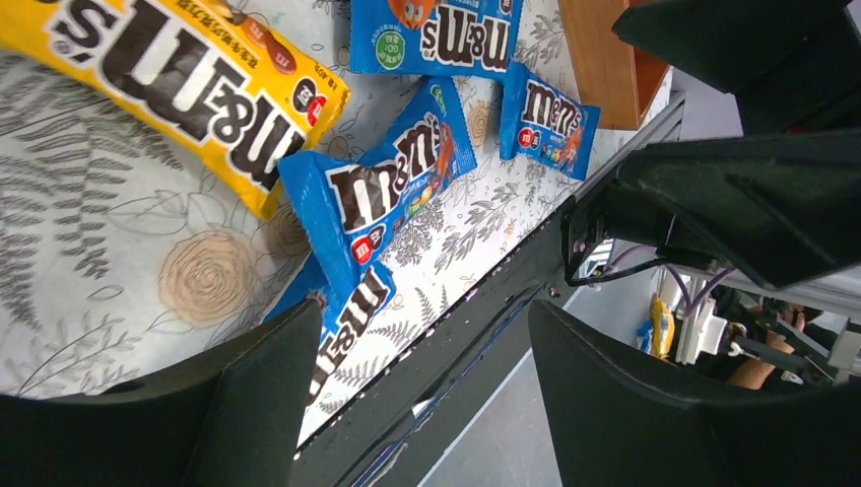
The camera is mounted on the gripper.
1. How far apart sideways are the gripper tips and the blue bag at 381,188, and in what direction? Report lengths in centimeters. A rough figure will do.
2 cm left
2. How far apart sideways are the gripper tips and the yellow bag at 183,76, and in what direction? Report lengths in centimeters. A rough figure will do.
7 cm left
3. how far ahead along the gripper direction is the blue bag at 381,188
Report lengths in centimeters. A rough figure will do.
6 cm
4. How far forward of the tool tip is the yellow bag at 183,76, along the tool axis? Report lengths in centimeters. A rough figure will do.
4 cm
